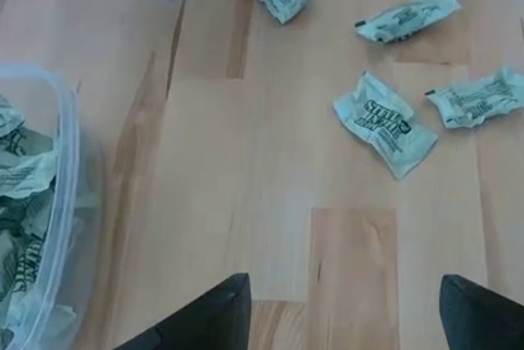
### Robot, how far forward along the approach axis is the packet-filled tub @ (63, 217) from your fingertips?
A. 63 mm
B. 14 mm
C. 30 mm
A.

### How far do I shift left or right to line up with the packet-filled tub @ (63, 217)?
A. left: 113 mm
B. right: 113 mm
A.

